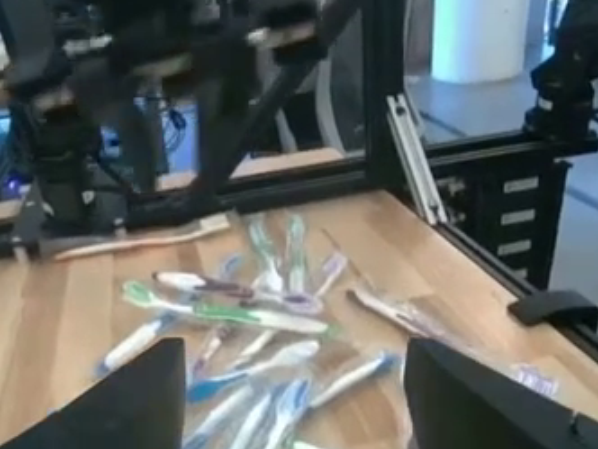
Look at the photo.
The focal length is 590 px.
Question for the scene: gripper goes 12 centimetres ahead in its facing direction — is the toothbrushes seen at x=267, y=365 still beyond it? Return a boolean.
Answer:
True
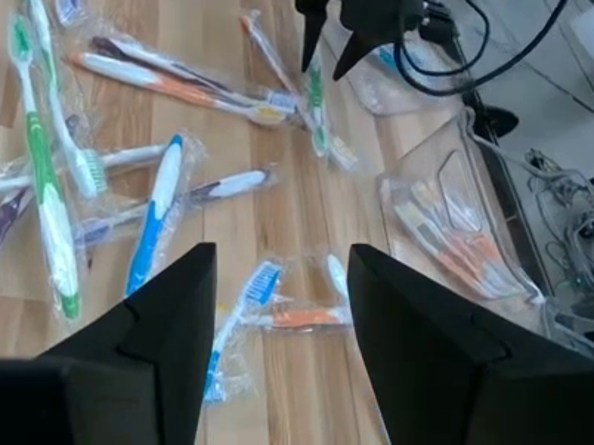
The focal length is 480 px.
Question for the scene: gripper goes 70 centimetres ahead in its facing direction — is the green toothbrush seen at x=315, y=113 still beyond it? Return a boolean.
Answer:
False
